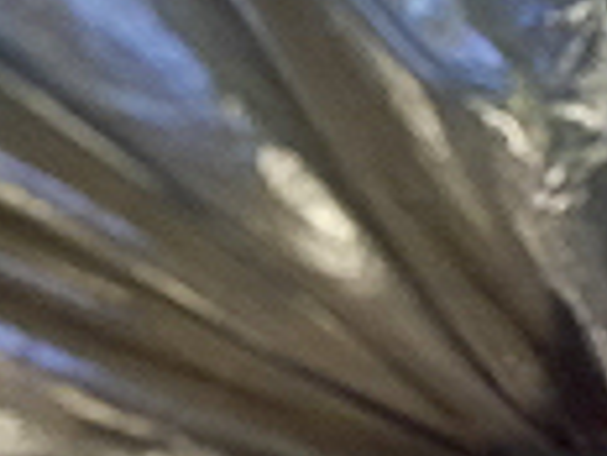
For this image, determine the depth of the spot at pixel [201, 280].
around 3.3 inches

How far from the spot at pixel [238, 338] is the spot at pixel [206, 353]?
around 0.2 inches

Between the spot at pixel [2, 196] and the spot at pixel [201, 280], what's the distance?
around 1.3 inches

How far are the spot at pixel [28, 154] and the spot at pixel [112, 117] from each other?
around 0.6 inches

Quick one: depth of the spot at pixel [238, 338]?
around 3.3 inches

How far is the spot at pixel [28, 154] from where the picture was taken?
around 3.1 inches

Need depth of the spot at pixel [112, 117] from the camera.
around 3.2 inches

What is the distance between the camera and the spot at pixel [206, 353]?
around 3.3 inches

